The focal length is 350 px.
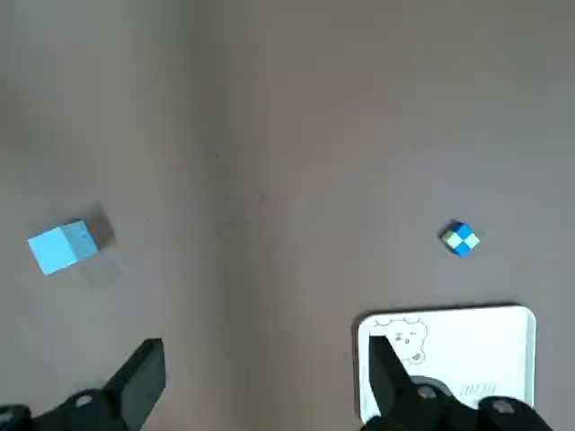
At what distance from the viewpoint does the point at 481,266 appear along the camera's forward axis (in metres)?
0.589

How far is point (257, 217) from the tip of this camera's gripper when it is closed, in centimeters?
42.8

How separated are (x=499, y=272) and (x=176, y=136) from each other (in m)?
0.586

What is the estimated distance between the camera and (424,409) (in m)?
0.088

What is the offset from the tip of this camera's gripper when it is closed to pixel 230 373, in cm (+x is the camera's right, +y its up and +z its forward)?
(-9.5, -22.4, 46.2)

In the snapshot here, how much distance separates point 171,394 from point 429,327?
47.4cm

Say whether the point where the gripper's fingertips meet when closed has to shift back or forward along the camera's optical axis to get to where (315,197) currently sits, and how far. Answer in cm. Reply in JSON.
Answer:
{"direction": "forward", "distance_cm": 41.8}

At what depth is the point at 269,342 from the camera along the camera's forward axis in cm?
60.9

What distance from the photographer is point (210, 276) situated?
0.593 metres

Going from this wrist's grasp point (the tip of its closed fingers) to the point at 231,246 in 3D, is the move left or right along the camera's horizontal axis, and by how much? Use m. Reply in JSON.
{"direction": "left", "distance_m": 0.088}

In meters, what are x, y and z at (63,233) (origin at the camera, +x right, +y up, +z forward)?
(-0.344, -0.024, 0.527)

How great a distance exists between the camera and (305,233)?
582mm

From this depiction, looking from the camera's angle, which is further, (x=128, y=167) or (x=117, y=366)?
(x=117, y=366)

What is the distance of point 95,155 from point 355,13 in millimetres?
472

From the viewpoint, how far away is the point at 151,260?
590mm

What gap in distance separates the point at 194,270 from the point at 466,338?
487mm

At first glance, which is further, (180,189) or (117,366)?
(117,366)

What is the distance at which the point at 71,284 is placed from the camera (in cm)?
59.6

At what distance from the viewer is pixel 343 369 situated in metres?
0.616

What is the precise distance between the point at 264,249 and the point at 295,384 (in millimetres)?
254

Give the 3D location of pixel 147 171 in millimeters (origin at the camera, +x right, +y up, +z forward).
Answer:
(-231, 74, 569)

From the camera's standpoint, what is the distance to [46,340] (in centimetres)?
61.0

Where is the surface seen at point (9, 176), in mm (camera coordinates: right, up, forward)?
(-462, 67, 572)

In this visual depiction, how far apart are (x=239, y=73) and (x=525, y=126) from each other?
1.528 ft
